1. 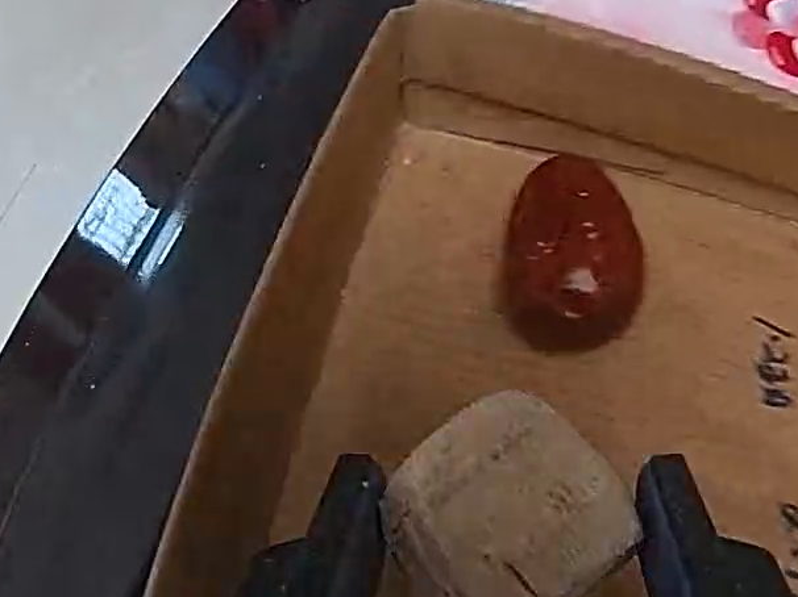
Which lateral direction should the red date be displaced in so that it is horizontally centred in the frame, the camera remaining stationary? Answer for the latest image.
Left
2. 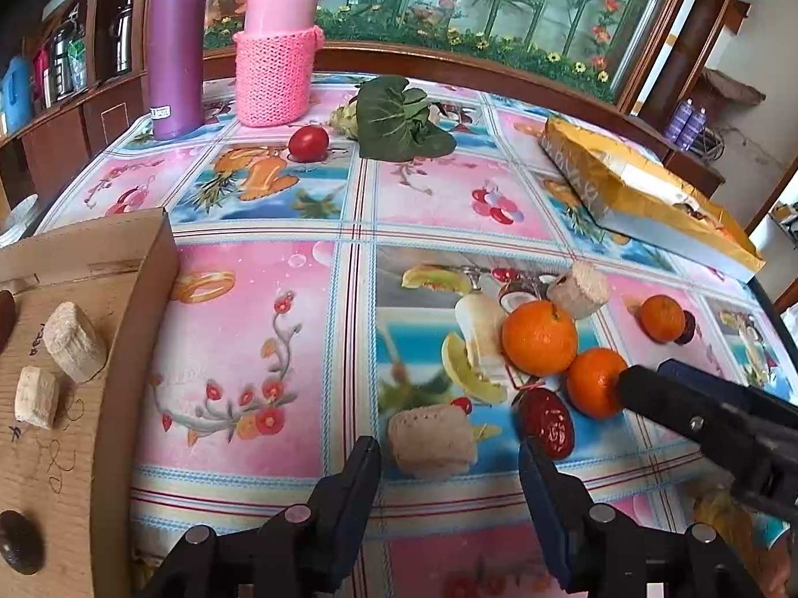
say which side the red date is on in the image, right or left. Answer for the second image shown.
Right
